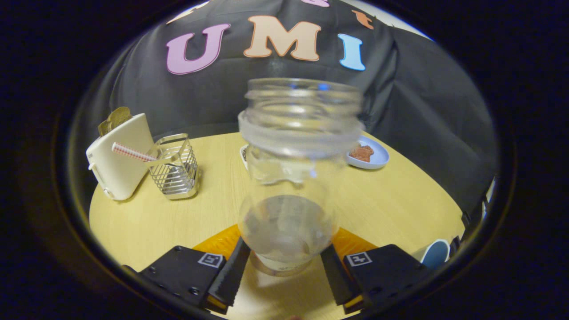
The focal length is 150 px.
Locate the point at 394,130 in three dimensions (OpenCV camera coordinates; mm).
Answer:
(746, -280, 795)

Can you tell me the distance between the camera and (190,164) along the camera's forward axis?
217mm

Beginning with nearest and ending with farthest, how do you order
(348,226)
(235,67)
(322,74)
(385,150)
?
(348,226) → (385,150) → (235,67) → (322,74)

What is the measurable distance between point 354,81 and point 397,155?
519mm

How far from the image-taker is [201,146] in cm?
36.0

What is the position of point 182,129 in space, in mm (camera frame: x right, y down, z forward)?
(-461, -180, 490)

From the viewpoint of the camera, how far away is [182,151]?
6.89 inches

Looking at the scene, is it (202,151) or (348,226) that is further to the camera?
(202,151)

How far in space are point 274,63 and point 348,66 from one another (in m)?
0.402

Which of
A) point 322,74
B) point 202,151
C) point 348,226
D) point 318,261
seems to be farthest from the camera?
point 322,74

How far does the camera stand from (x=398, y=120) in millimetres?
745

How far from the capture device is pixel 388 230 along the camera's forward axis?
0.601 feet

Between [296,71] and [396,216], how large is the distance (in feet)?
2.218

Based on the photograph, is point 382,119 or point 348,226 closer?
point 348,226

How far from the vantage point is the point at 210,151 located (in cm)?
33.8

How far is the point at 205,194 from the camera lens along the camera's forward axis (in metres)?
0.221

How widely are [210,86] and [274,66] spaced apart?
277 millimetres

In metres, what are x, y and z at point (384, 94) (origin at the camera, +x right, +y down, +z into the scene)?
(0.648, -0.550, 0.706)

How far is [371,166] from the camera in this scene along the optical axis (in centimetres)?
31.1

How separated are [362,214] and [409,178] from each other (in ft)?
0.815

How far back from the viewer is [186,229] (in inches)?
6.14

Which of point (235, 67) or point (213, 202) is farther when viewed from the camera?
point (235, 67)

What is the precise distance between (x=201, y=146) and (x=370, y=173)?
462 mm
